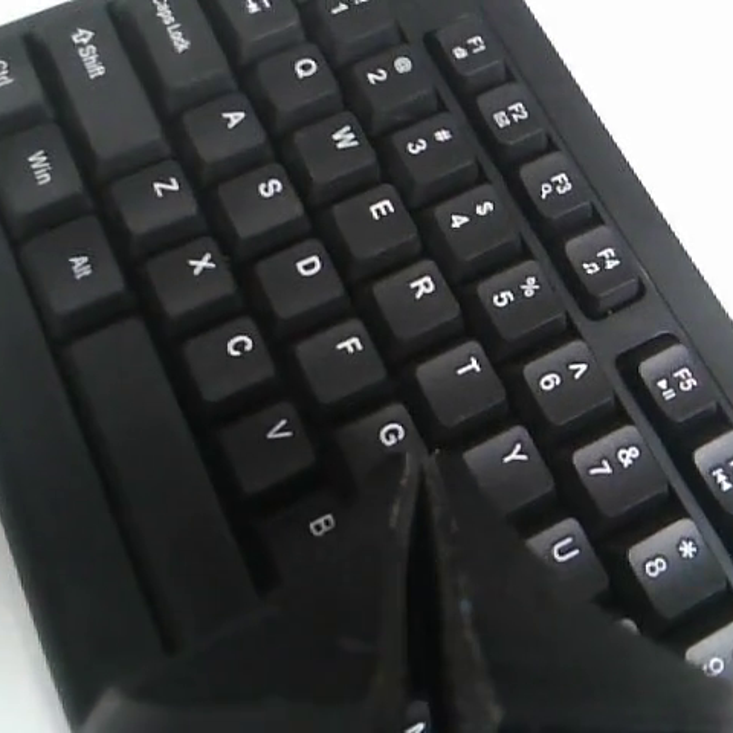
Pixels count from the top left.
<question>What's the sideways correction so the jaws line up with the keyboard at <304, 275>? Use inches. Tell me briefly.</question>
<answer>0.9 inches left, more or less.</answer>
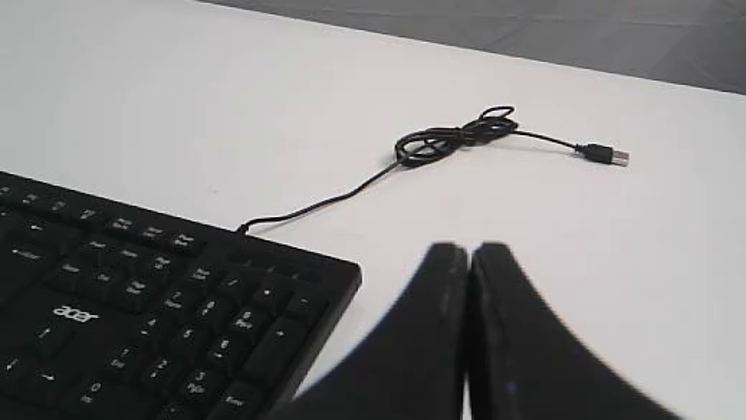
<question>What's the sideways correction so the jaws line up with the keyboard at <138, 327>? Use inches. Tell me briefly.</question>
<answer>5.8 inches left, more or less.</answer>
